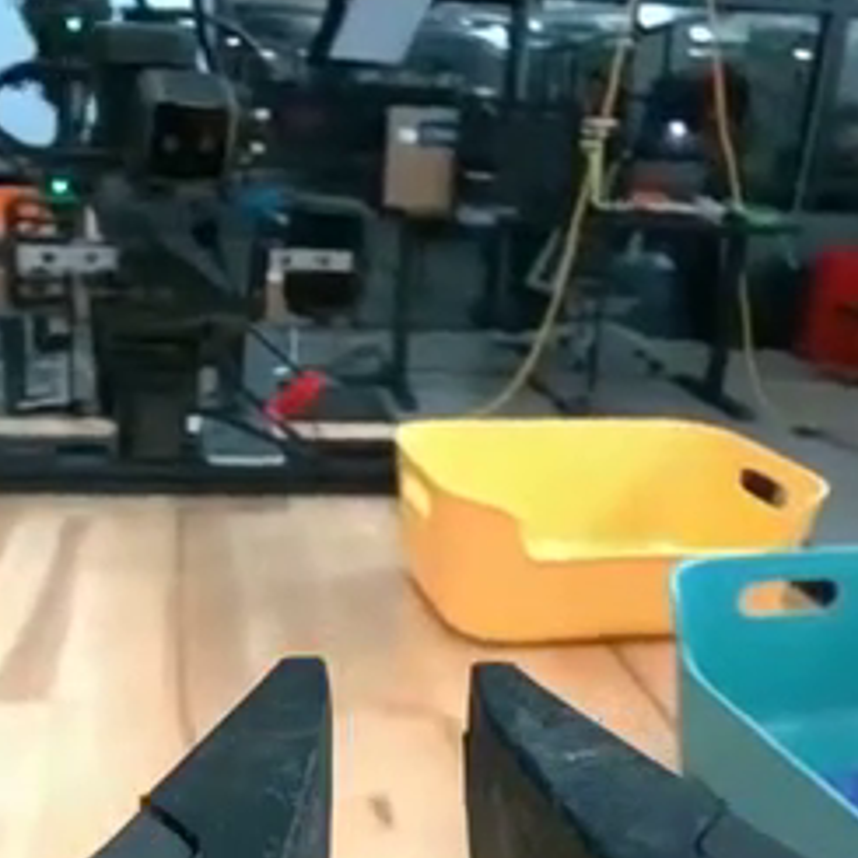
1. Do you know how wide the yellow bin @ 555,509 is in cm? A rough figure will do. Just the number.
21
2. Looking at this photo, what's the depth of the yellow bin @ 555,509 in cm? A rough figure will do. Just the number.
67
